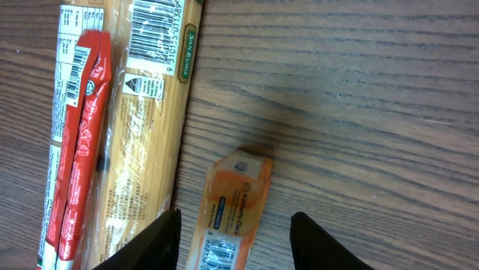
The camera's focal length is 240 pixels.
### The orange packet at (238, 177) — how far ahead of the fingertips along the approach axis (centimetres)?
Counting only the direction the gripper points, the orange packet at (238, 177) is ahead of the jaw tips by 1.3 cm.

